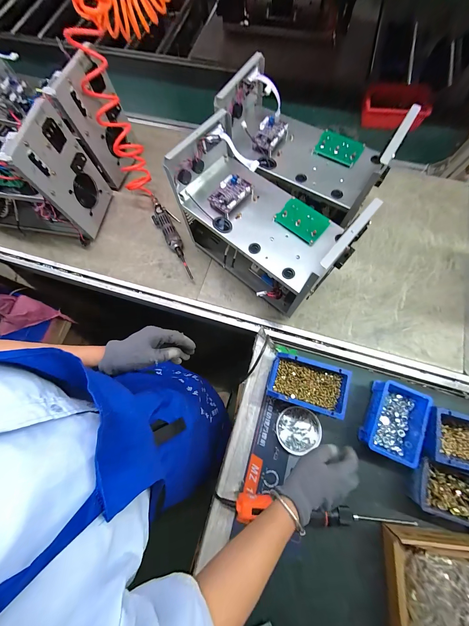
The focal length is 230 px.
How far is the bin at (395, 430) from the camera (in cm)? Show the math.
Edges: (406, 386), (386, 458)
Real size ~ 16.3 cm
Size in the image = sqrt((406 - 386)**2 + (458 - 386)**2) = 75 px
Distance = focal length * real size / size in the image = 230 * 16.3 / 75 = 50.0 cm
